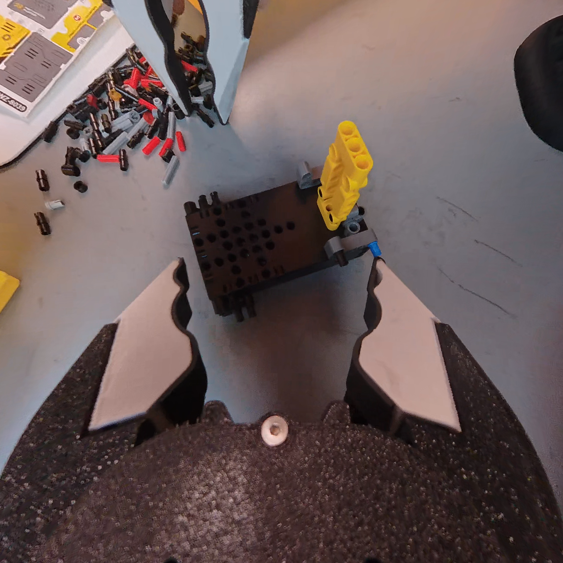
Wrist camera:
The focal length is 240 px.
1. In terms of depth, which comes first from the camera: the grey table at <426, 106> or the yellow beam at <344, 176>?
Options: the grey table | the yellow beam
the yellow beam
2. In terms of depth, which comes first from the camera: point <463, 77> or the black block at <259, 249>?
Options: the black block at <259, 249> | point <463, 77>
the black block at <259, 249>
3. In terms of depth, which comes first from the camera: point <398, 500> or the blue pin at <375, 249>?
Options: point <398, 500> | the blue pin at <375, 249>
point <398, 500>
4. In terms of depth, which comes first from the camera: point <291, 195> or point <210, 118>?
Options: point <291, 195> | point <210, 118>
point <291, 195>
5. In terms of depth, which comes first from the camera: point <278, 189> or point <500, 189>?
Options: point <500, 189> | point <278, 189>
point <278, 189>
